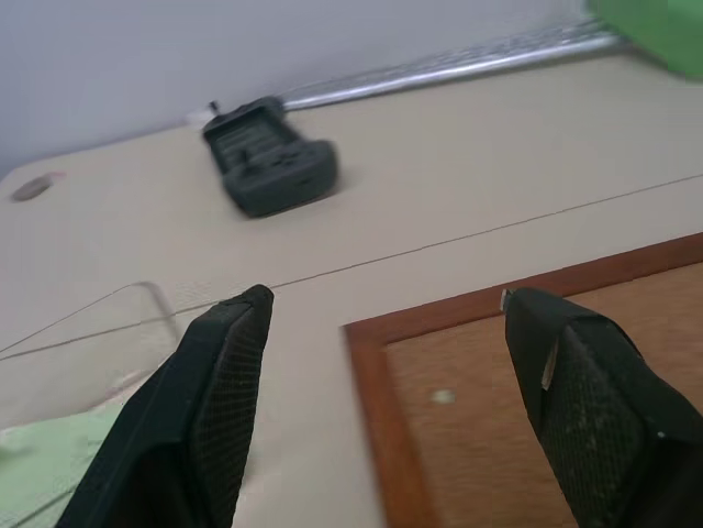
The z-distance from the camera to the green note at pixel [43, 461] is 20.2 centimetres.
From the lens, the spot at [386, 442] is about 17.0 centimetres away.
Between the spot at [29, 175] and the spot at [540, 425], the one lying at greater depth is the spot at [29, 175].
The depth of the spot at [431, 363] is 19.4 centimetres.
